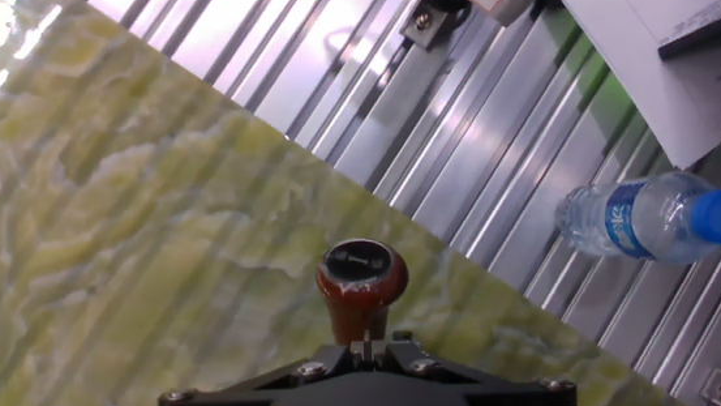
### Which sits further from the lens, pixel [712, 42] or pixel [528, 135]?
pixel [528, 135]

### From where this photo was taken, how far away is pixel [111, 86], in cm?
48

### Distance of pixel [154, 34] from the lens, in cm?
49

### Determine whether pixel [71, 389] is located at a distance greater than 30 cm from the camera.
yes

### If I'm looking through this camera, how far away is pixel [327, 240], in cm?
50

